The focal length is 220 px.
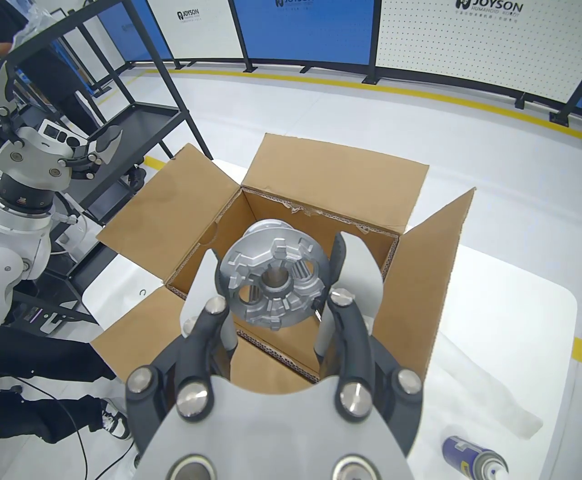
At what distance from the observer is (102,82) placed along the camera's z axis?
3.118 meters

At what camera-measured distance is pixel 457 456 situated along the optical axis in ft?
0.892

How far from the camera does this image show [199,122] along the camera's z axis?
2.097 meters

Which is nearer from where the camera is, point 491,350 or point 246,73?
point 491,350

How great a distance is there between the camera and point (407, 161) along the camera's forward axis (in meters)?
0.333

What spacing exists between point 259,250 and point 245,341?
20.9cm

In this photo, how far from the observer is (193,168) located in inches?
15.42

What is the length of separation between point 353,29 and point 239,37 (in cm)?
121.5

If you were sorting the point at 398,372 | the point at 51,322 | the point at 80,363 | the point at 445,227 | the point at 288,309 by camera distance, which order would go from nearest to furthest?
the point at 398,372 < the point at 288,309 < the point at 445,227 < the point at 80,363 < the point at 51,322

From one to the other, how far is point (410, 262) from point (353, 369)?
0.233 m

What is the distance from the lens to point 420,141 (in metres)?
1.431

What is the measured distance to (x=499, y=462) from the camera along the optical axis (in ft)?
0.720

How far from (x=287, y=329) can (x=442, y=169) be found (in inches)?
56.91

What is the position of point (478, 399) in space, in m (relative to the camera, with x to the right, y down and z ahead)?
(0.310, 0.245, 0.324)

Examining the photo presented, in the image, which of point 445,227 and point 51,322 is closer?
point 445,227

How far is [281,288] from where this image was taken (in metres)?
0.107

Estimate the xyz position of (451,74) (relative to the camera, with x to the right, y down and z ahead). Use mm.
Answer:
(1290, -1294, 1510)
